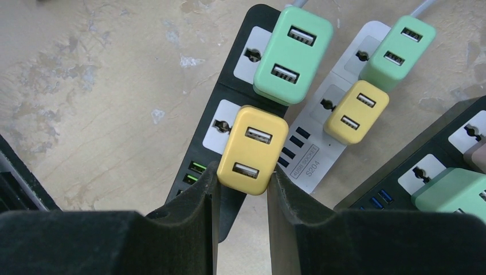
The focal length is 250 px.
What are the camera-frame x, y, z coordinates of the yellow square plastic USB plug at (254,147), in cm? The axes are x forward, y left, z up. -> (11.7, -0.3, -0.3)
